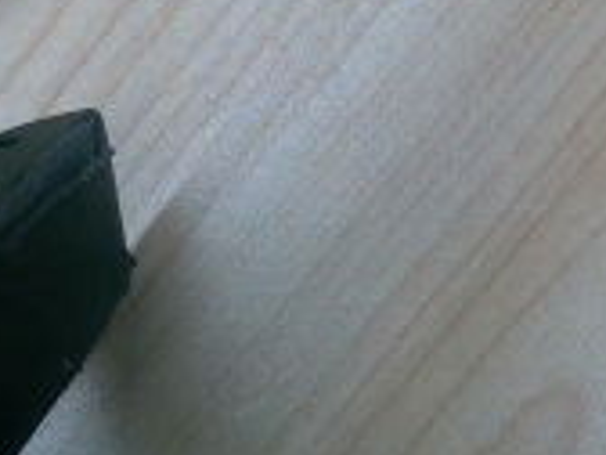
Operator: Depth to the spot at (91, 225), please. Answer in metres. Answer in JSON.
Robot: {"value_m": 0.084}
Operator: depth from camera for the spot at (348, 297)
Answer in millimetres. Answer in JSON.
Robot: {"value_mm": 96}
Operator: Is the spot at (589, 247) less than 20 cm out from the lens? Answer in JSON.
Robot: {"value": true}
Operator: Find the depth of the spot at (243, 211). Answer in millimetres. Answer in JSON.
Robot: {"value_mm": 102}
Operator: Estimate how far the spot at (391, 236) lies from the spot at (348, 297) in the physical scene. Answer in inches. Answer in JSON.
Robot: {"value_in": 0.4}
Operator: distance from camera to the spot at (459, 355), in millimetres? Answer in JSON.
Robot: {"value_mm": 92}
